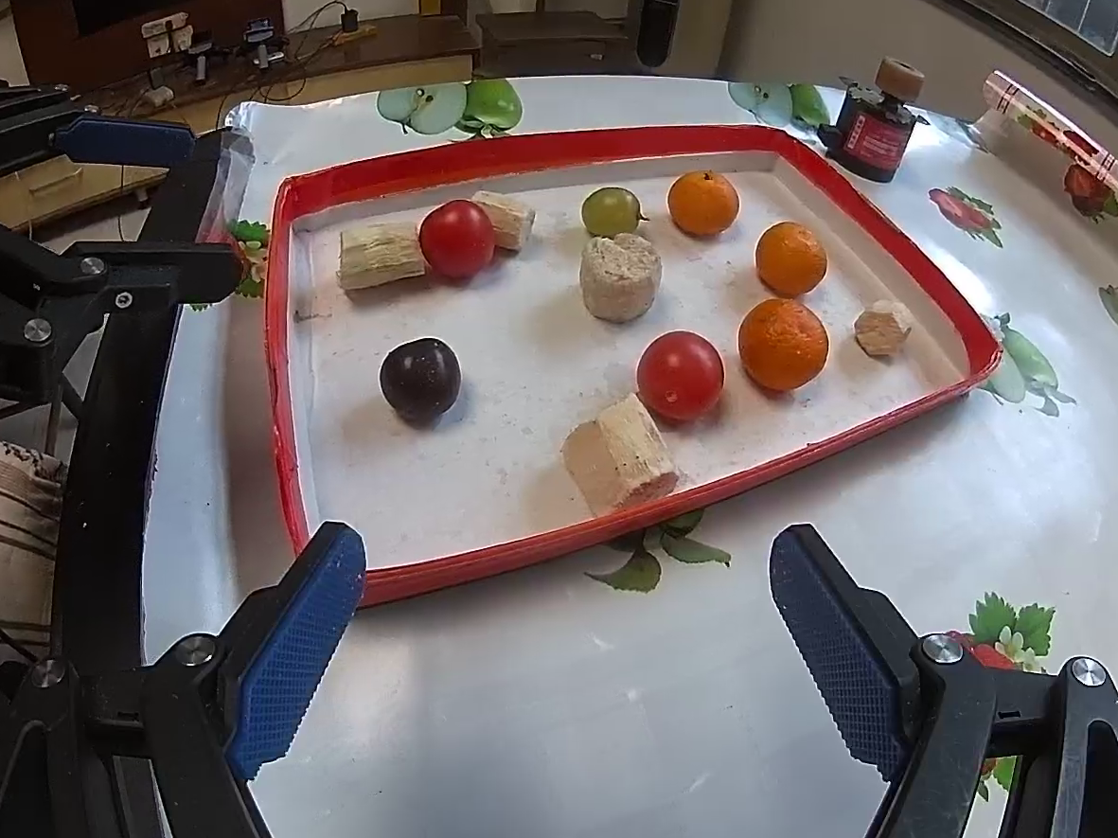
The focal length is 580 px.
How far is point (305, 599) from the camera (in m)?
0.085
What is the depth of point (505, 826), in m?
0.121
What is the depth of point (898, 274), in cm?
27.4
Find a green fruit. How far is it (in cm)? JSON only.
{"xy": [609, 212], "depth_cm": 26.6}
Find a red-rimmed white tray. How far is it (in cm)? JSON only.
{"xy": [462, 498], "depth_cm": 18.5}
